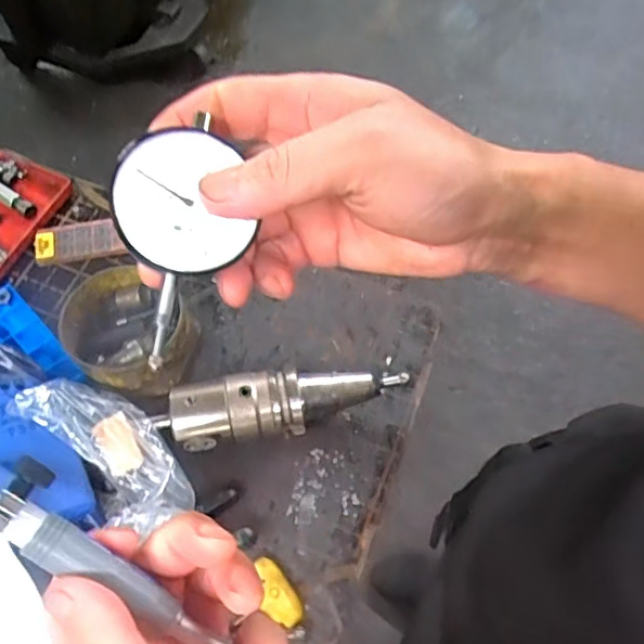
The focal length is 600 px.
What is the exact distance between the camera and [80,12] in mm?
1458

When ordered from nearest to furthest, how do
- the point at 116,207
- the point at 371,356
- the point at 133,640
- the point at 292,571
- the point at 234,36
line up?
1. the point at 133,640
2. the point at 116,207
3. the point at 292,571
4. the point at 371,356
5. the point at 234,36

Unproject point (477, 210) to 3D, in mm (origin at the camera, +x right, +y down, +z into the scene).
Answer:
(60, -43, 232)

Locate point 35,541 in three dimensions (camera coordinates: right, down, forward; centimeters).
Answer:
(-10.1, 7.8, 21.4)

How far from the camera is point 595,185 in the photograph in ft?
0.851

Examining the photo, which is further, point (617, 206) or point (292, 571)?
point (292, 571)

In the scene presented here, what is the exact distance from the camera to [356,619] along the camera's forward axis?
3.808 ft

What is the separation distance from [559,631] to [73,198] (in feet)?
2.031

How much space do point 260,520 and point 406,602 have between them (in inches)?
30.72

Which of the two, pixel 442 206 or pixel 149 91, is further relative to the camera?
pixel 149 91

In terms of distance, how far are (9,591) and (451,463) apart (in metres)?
0.997

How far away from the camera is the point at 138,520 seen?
43.7cm

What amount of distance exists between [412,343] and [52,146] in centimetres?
163.4

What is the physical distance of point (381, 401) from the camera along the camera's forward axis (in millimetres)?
575

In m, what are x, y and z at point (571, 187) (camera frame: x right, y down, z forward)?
(0.104, -0.056, 0.252)

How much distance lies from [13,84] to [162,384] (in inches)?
61.15

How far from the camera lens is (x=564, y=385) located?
52.63 inches

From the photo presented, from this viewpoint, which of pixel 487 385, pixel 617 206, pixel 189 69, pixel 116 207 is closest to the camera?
pixel 116 207

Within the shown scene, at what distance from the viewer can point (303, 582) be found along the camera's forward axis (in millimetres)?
508

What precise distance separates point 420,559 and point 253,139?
1104 mm

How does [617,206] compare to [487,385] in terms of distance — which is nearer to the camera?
[617,206]

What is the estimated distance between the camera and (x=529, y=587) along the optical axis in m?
0.292

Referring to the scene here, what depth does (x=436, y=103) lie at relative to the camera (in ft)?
5.428
